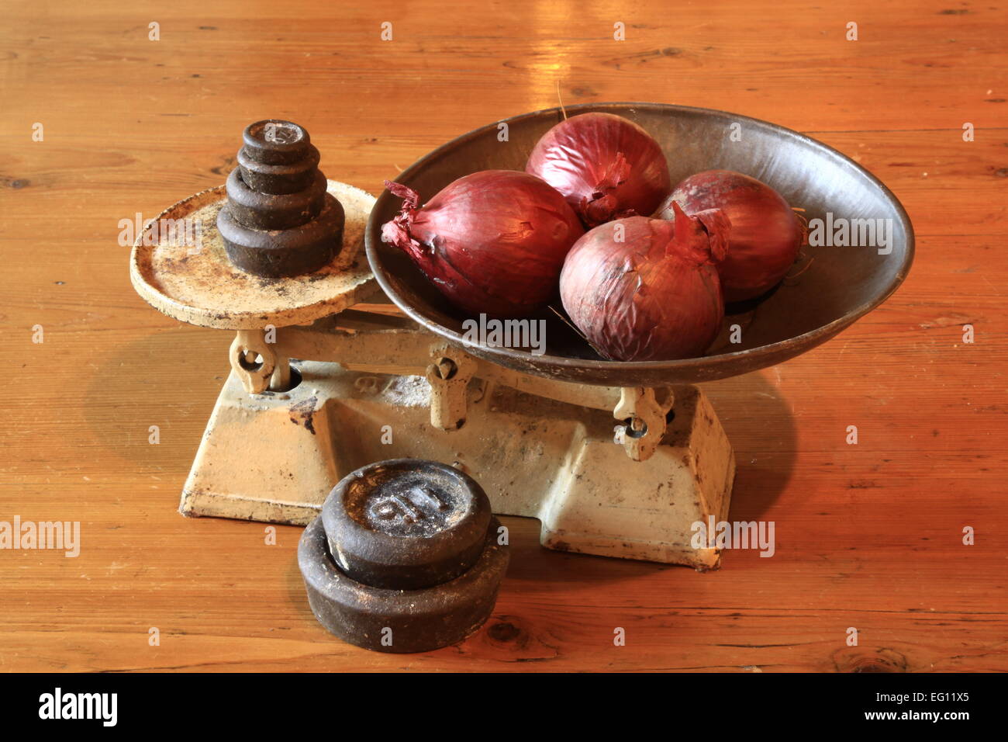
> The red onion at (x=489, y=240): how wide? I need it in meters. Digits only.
0.083
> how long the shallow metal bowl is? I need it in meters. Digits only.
0.249
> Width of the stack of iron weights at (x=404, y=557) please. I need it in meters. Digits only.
0.089
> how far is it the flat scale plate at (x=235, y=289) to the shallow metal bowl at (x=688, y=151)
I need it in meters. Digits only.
0.230
